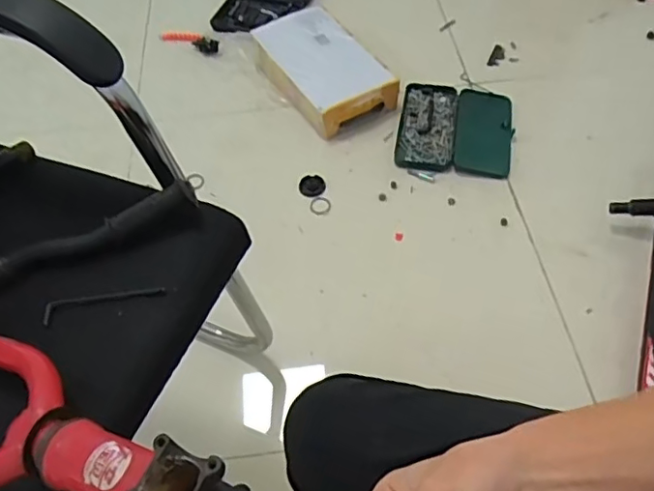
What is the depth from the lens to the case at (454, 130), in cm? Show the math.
Opposite edges: (399, 123), (513, 136)
True size parallel to the image plane ≈ 25.4 cm
Apparent size = √((513 − 399)² + (136 − 123)²) = 115 px
Focal length ≈ 580 px
Depth = focal length × true size ÷ apparent size = 580 × 25.4 ÷ 115 = 128.1 cm
